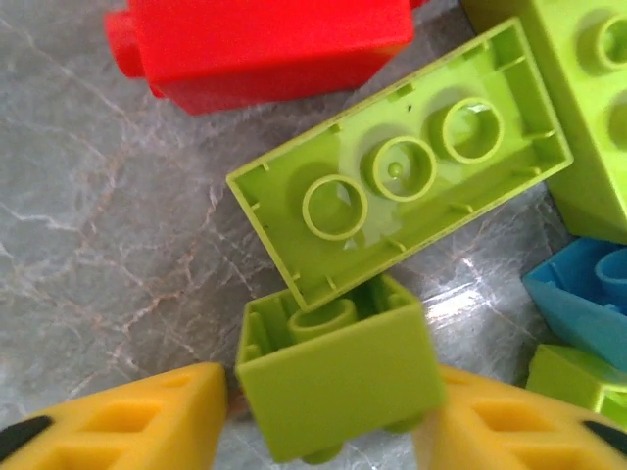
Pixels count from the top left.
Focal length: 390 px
- Determine whether the small lime brick @ [333, 363] is located at a distance greater than 4 centimetres from the camera. Write 1 for yes and 0 for no.
- 1
- please estimate depth for point [116, 280]
Measure in centimeters. Tell me briefly.
- The camera depth at point [116, 280] is 8.7 centimetres.
- From the camera, how far is point [515, 120]? Measure in centimeters. Use a full sentence.
- From the viewpoint of this photo, point [515, 120] is 7.9 centimetres away.
- What's the distance to point [312, 209] from the camera position? Measure in centimeters. Tell me briefly.
- The range from the camera to point [312, 209] is 7.9 centimetres.
